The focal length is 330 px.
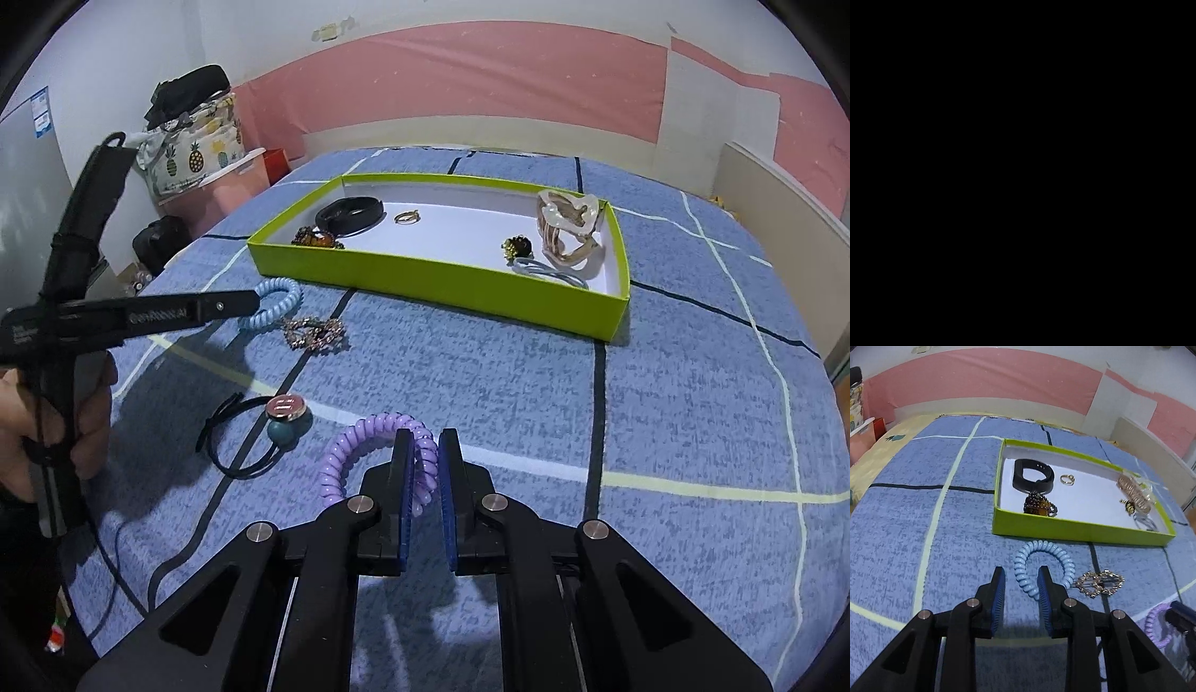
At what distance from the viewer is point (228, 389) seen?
17.1 cm

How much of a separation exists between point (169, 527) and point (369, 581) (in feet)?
0.364

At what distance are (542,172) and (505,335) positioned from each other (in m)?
0.294

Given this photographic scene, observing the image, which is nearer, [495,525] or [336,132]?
[495,525]

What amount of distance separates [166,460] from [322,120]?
1783 mm

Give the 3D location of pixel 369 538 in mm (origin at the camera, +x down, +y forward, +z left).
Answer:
(44, 71, 13)

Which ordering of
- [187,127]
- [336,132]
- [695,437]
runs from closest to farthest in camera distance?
[695,437] < [187,127] < [336,132]

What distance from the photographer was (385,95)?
1135 mm

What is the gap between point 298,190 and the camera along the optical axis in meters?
0.391

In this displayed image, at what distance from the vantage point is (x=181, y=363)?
19.0cm

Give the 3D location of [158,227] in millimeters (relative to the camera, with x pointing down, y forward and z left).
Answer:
(-600, 1046, 1219)

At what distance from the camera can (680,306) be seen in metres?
0.187

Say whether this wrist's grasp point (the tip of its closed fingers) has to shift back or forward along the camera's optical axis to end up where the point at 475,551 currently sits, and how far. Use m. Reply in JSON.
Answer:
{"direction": "back", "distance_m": 0.064}

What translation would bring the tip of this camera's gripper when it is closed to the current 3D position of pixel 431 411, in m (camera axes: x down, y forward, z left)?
(-0.011, 0.024, -0.002)

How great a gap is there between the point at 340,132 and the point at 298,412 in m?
1.721

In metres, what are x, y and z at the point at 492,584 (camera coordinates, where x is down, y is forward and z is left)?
(0.085, 0.100, -0.026)

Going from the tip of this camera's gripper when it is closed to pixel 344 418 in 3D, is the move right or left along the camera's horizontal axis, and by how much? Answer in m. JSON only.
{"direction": "left", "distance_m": 0.039}

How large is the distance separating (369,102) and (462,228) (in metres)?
1.456

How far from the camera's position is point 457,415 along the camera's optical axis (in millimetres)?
151

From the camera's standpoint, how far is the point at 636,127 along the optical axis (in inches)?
33.20

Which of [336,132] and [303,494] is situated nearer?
[303,494]

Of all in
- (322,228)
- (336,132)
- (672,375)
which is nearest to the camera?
(672,375)

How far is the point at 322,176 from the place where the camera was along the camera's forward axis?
413 millimetres

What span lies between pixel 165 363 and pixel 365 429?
0.603 feet

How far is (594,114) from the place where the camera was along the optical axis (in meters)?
0.894

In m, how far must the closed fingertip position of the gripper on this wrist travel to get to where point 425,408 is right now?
0.029

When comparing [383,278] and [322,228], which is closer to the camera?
[383,278]
